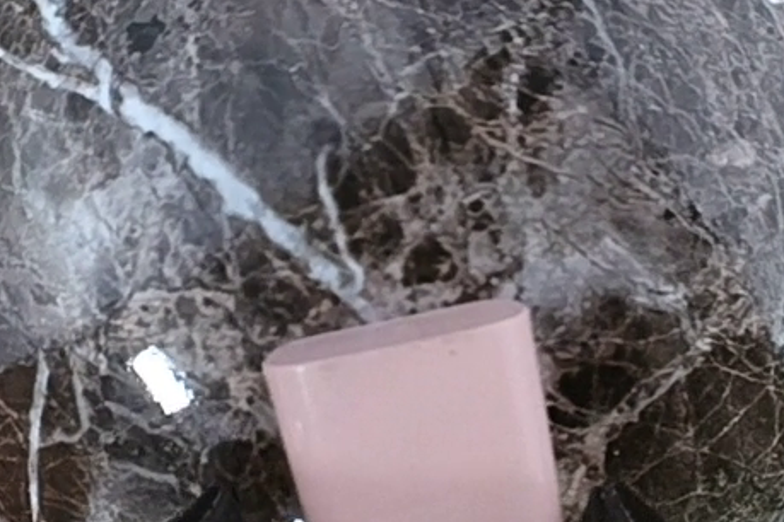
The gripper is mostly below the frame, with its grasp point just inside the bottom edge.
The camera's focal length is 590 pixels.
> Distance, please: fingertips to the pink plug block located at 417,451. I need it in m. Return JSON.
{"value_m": 0.022}
